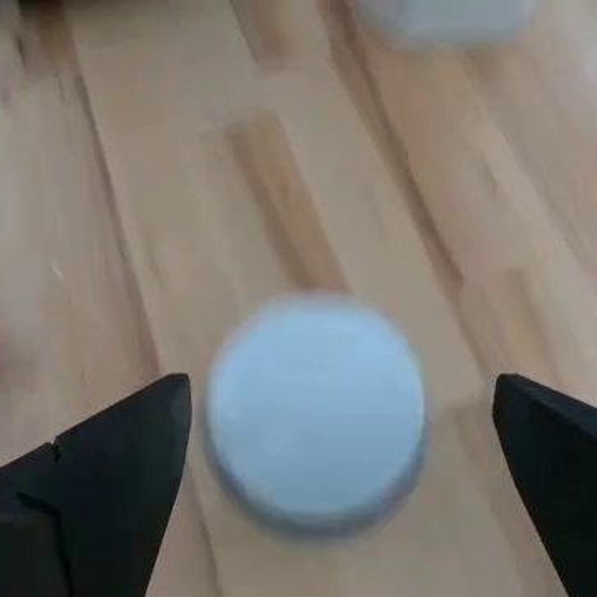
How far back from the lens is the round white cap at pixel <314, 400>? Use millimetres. 113 mm.
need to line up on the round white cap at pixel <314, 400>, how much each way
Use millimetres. Left: 7 mm, down: 3 mm.
